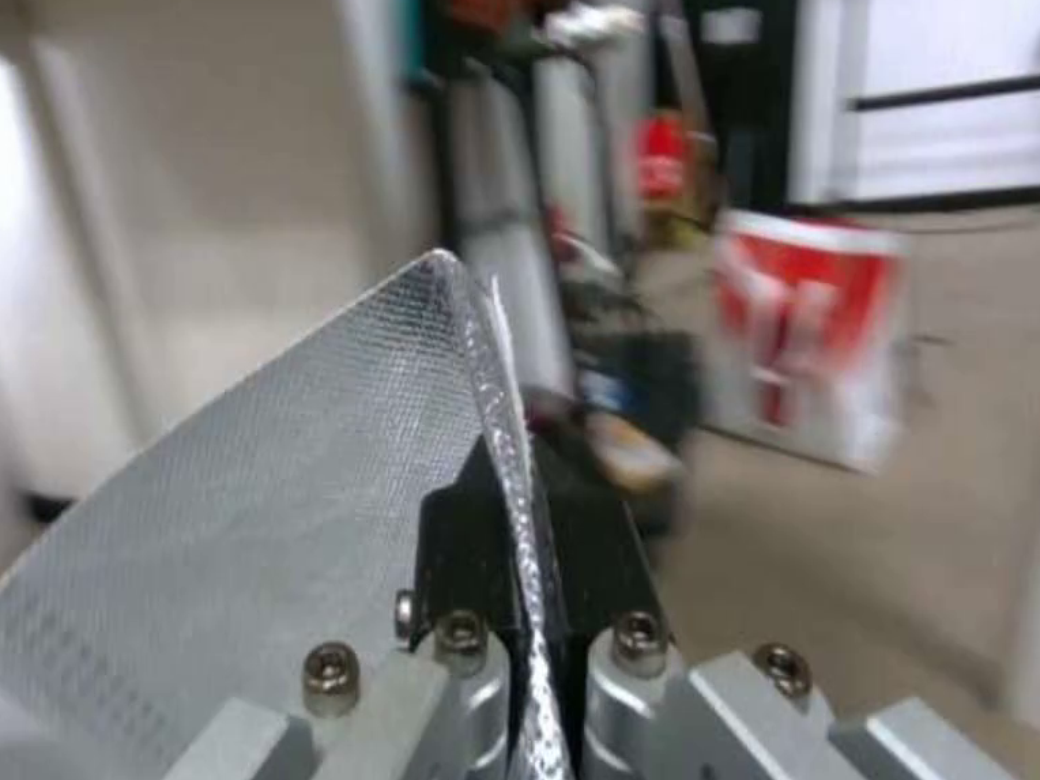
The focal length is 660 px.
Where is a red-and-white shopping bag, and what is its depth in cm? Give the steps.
Location: (809, 321)
Edge pixels: (709, 330), (896, 351)
Apparent size = √((896 − 709)² + (351 − 330)²) = 188 px
Actual size ≈ 31.6 cm
Distance = focal length × actual size ÷ apparent size = 660 × 31.6 ÷ 188 = 110.9 cm
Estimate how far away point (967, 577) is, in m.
0.927
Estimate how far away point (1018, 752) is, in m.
0.696
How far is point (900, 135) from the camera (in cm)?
236.0
